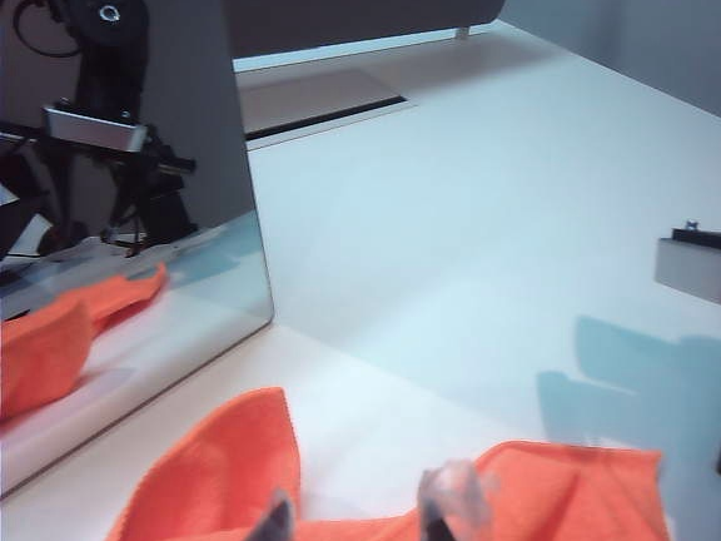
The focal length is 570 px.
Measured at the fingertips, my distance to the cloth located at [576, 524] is 9.5in.
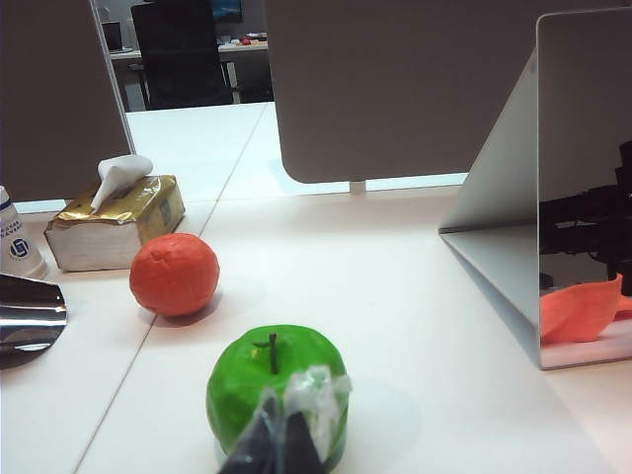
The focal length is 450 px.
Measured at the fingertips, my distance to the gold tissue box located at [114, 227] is 16.7in.
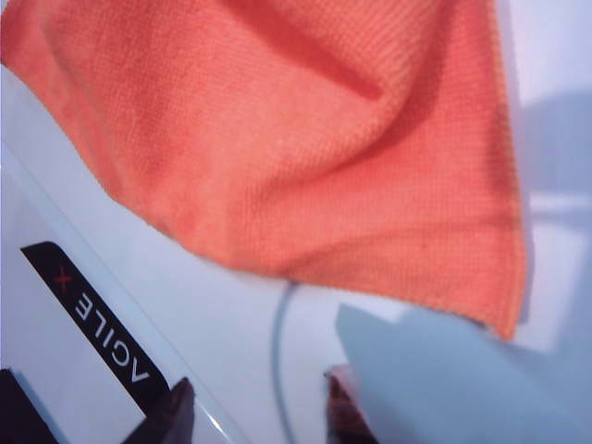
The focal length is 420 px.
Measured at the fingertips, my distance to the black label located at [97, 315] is 6.3in.
